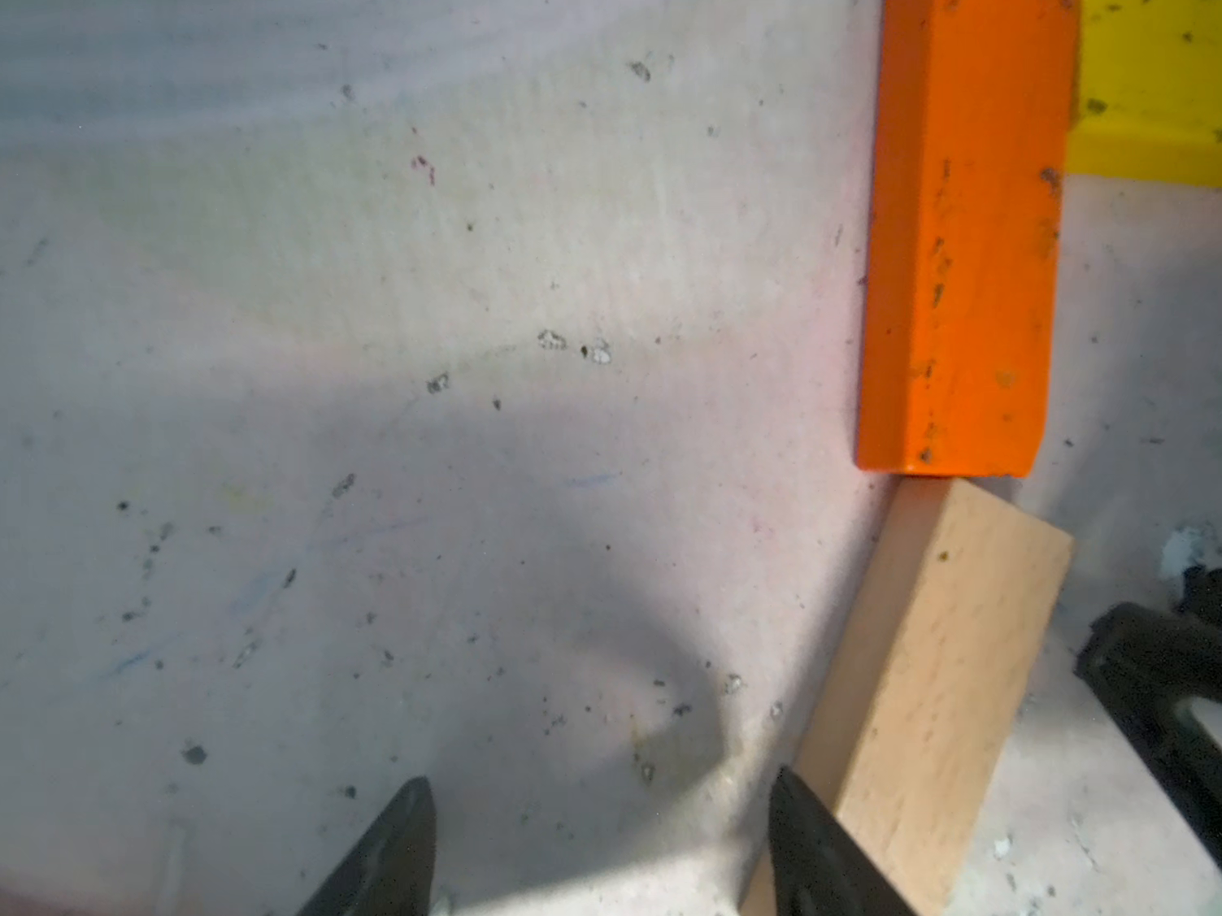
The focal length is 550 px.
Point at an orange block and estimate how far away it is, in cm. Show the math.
Position in the image: (980, 12)
Endpoints: (873, 206), (1058, 218)
Size in the image = √((1058 − 873)² + (218 − 206)²) = 185 px
True size ≈ 3.1 cm
Distance = focal length × true size / size in the image = 550 × 3.1 / 185 = 9.2 cm
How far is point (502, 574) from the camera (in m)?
0.093
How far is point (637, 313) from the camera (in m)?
0.095
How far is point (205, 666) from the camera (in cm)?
8.6
